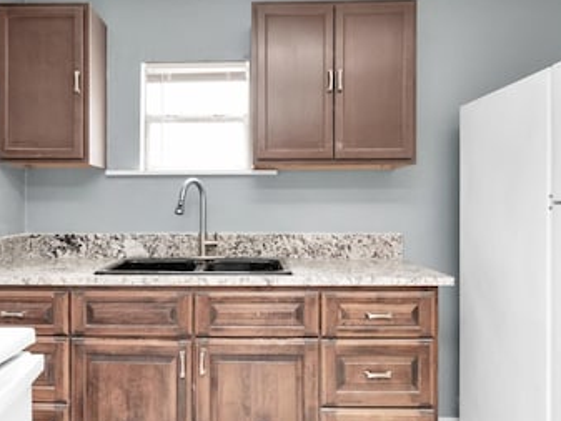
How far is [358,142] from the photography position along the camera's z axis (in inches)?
99.9

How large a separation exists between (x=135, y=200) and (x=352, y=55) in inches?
52.2

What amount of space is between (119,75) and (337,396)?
6.36ft

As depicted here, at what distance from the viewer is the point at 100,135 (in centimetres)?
266

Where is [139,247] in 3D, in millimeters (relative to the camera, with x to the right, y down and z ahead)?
(-760, 195, 2771)

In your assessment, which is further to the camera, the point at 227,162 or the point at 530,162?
the point at 227,162

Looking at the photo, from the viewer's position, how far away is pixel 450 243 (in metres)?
2.92

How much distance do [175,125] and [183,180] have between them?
319mm

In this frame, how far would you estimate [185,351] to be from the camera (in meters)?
2.15

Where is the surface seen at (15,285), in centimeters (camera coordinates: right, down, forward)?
(-109, 31, 208)

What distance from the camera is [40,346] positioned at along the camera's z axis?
2099mm

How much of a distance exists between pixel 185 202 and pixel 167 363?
0.95 meters

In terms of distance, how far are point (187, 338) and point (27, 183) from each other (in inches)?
52.6

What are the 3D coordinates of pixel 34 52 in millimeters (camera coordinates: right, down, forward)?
(-1154, -740, 2381)

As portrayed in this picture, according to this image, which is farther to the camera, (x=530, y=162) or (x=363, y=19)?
(x=363, y=19)

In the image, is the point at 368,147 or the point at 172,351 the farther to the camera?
the point at 368,147

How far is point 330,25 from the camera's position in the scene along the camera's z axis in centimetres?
250

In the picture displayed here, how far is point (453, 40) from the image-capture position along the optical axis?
9.61ft

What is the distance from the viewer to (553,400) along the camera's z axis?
1955mm

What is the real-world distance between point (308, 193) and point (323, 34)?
2.66 ft

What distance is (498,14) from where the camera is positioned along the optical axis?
2940mm
